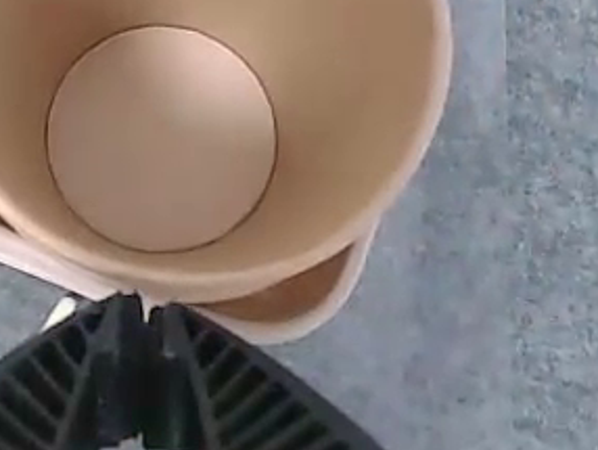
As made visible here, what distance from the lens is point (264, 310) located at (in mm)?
159

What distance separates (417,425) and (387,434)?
0.42 inches

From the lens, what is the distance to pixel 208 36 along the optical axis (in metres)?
0.21

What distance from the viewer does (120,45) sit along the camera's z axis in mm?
205

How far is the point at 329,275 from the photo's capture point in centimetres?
15.8

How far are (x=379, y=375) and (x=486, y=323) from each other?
4.3 centimetres

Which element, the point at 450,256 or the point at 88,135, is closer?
the point at 88,135

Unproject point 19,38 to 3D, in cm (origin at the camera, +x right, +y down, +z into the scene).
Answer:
(-5.1, -3.4, 16.6)

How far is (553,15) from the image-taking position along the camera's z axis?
1.180 feet

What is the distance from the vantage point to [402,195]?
337mm

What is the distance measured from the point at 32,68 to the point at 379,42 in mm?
69

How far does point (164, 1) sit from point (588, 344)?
22.0cm

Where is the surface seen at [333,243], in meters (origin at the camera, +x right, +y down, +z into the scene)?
(0.005, 0.003, 0.132)

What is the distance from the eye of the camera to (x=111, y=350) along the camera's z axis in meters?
0.12

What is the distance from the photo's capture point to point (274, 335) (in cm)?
15.7

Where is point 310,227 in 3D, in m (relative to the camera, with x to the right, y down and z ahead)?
(0.002, 0.000, 0.149)

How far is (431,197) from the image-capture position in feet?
1.11

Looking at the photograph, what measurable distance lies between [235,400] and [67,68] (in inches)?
4.35

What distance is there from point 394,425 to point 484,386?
0.116 ft
